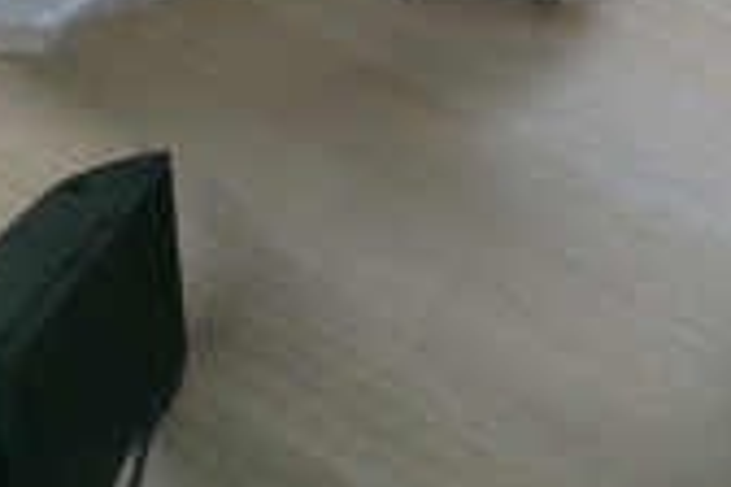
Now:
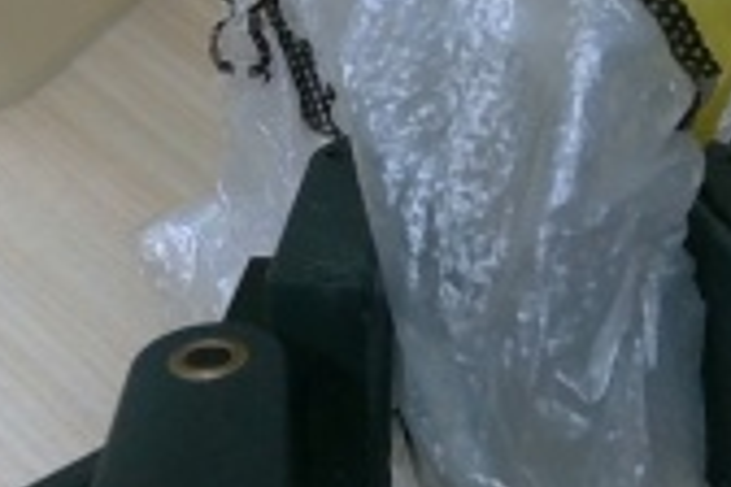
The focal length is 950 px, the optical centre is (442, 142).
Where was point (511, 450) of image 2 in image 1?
out of view
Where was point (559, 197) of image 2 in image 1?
out of view
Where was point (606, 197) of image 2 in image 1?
out of view
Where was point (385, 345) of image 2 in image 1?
on the gripper
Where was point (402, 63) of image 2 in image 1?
out of view
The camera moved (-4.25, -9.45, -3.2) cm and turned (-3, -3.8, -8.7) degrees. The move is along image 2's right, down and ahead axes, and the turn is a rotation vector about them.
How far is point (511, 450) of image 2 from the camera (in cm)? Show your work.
Match in image 1: out of view, so can't triangulate
Depth ≈ 7.9 cm
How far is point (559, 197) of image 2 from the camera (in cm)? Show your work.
Match in image 1: out of view, so can't triangulate
Depth ≈ 7.9 cm
